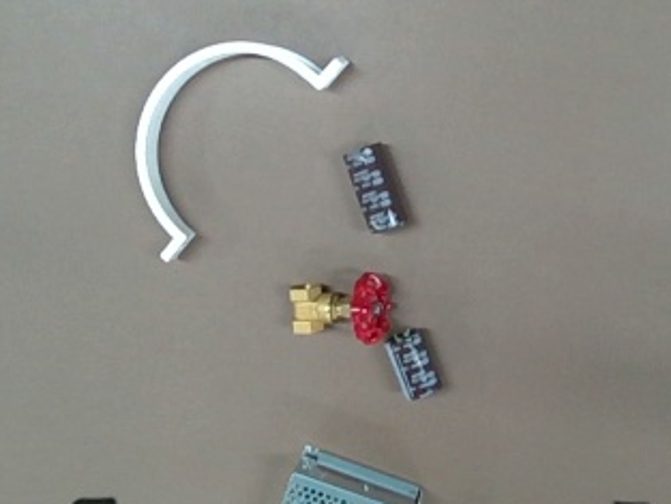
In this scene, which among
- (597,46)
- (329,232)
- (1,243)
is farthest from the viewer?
(1,243)

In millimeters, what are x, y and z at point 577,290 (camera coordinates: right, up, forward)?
(181, -29, 607)

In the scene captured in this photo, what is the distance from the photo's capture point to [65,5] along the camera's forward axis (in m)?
0.640

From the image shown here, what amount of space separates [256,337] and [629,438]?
0.297 meters

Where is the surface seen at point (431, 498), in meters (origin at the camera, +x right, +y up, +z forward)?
(0.077, -0.194, 0.653)

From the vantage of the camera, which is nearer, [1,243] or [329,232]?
[329,232]

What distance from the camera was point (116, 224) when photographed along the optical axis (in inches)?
26.03

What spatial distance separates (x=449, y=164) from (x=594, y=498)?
282 mm

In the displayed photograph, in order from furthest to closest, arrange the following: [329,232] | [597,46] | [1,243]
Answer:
[1,243], [329,232], [597,46]

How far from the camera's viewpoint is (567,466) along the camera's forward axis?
2.066ft

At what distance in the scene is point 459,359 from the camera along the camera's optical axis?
2.070ft

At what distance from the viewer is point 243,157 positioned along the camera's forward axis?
0.635m

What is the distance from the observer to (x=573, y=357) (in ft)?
2.019

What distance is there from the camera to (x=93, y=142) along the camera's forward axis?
25.74 inches

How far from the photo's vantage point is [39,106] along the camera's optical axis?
65.7 centimetres

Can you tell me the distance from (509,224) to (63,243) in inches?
13.63

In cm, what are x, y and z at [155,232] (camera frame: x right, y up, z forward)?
(-13.7, 1.5, 65.7)

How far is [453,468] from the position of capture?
2.119ft

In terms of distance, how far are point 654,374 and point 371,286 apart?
0.224 meters

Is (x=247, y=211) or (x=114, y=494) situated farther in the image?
(x=114, y=494)

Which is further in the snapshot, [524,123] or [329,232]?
[329,232]

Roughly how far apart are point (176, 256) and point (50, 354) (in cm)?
13.5

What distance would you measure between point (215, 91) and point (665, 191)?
0.341 meters
